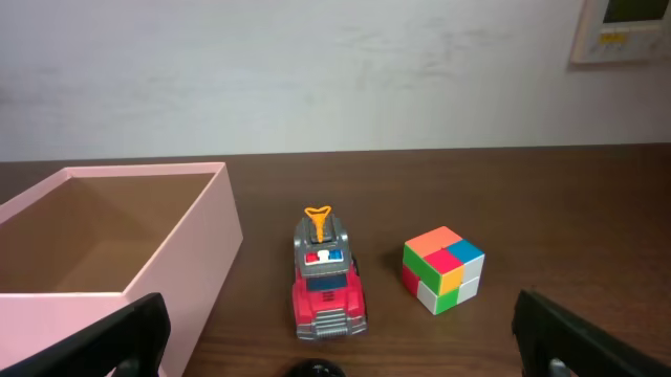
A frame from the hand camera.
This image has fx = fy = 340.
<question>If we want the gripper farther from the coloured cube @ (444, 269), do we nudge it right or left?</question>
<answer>left</answer>
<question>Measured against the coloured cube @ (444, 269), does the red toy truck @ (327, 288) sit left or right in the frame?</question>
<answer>left</answer>
